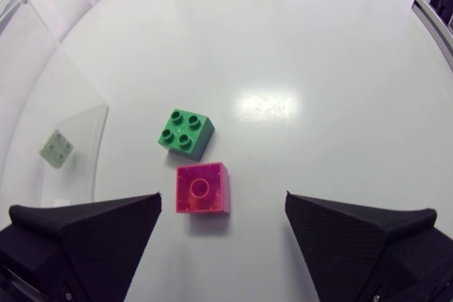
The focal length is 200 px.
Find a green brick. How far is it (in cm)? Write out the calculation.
Pixel: (188, 131)
Edge pixels: (166, 123), (207, 142)
Apparent span = √((207 - 166)² + (142 - 123)²) = 45 px
True span ≈ 3.6 cm
Distance from the camera = focal length · true span / apparent span = 200 · 3.6 / 45 = 16.0 cm
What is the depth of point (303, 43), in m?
0.18
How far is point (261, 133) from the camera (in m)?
0.15
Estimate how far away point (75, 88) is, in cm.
25.9
